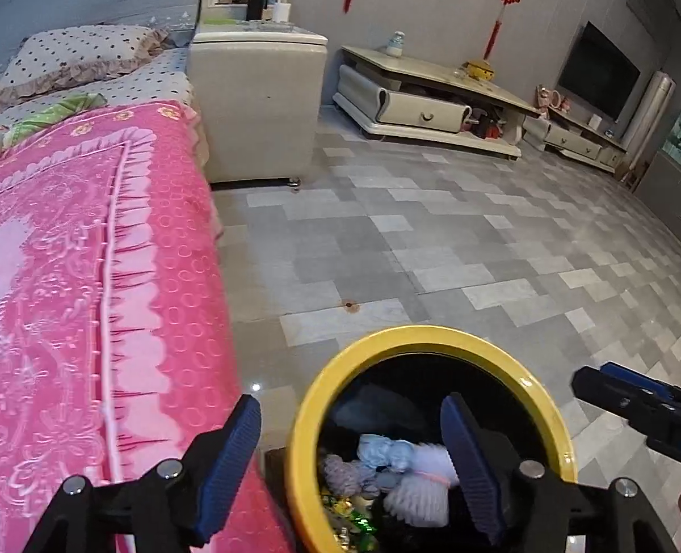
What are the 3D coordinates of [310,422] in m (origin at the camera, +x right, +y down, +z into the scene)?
(-0.023, 0.108, 0.244)

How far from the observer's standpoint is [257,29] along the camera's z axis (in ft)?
3.226

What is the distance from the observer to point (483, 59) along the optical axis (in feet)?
7.640

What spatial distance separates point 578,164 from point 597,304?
9.201ft

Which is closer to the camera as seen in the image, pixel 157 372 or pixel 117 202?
pixel 157 372

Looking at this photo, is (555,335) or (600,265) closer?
(555,335)

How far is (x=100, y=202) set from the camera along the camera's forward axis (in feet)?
1.027

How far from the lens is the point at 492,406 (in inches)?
13.39

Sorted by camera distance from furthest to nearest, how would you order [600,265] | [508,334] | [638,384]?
[600,265]
[508,334]
[638,384]

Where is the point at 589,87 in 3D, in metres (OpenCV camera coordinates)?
(2.674, -2.177, 2.683)

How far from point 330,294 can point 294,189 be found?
0.568m

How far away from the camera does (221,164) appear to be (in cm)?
118.5

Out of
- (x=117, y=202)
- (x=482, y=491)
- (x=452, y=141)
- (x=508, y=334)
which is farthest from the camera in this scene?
(x=452, y=141)

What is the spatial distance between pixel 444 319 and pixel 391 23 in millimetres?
2141

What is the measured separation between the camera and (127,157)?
15.30 inches

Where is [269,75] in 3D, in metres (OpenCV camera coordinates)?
(-0.239, -0.673, 1.009)

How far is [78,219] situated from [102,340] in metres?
0.171

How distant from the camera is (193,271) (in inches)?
11.81

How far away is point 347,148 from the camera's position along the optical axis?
1.756 meters

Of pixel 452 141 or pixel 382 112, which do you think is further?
pixel 452 141

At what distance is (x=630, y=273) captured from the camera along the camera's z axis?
1.595 meters

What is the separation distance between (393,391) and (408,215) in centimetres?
111.5

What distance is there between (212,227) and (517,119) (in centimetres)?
257.6
